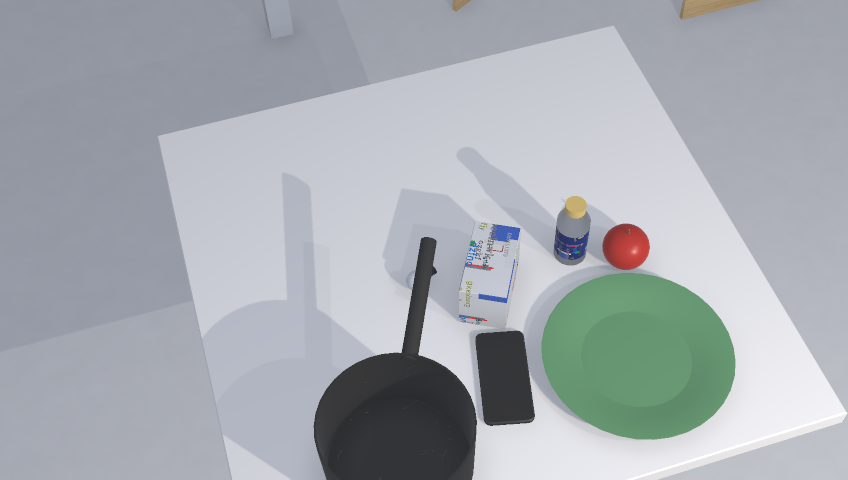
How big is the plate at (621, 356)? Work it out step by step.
Actual span ~ 26.0 cm
Opposite edges: (542, 356), (734, 356)
Span in pixels = 734 - 542 = 192 px
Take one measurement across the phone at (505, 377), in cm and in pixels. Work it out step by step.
Actual span ~ 6.7 cm
Opposite edges: (479, 380), (528, 375)
Span in pixels = sqrt((528 - 479)**2 + (380 - 375)**2) = 49 px
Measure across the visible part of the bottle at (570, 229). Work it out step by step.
Actual span ~ 4.5 cm
Opposite edges: (556, 228), (588, 232)
Span in pixels = sqrt((588 - 556)**2 + (232 - 228)**2) = 32 px
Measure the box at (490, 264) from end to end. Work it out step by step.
Actual span ~ 14.3 cm
Opposite edges: (479, 324), (498, 225)
Span in pixels = sqrt((498 - 479)**2 + (324 - 225)**2) = 101 px
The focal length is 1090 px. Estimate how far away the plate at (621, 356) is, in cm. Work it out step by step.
Depth = focal length * actual span / span in pixels = 1090 * 26.0 / 192 = 147.6 cm
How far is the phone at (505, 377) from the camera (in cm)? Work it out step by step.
Depth = focal length * actual span / span in pixels = 1090 * 6.7 / 49 = 149.0 cm
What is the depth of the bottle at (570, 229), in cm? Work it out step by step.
Depth = focal length * actual span / span in pixels = 1090 * 4.5 / 32 = 153.3 cm
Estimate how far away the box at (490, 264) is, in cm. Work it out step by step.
Depth = focal length * actual span / span in pixels = 1090 * 14.3 / 101 = 154.3 cm
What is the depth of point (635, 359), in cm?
150.1
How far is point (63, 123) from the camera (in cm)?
294.3
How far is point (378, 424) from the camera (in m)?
1.46
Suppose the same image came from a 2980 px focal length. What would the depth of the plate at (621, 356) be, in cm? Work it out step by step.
Depth = focal length * actual span / span in pixels = 2980 * 26.0 / 192 = 403.5 cm
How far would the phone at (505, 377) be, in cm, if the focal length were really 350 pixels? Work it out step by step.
Depth = focal length * actual span / span in pixels = 350 * 6.7 / 49 = 47.9 cm
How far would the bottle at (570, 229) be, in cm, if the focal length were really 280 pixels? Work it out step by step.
Depth = focal length * actual span / span in pixels = 280 * 4.5 / 32 = 39.4 cm
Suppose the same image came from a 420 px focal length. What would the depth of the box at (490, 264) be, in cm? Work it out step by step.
Depth = focal length * actual span / span in pixels = 420 * 14.3 / 101 = 59.5 cm
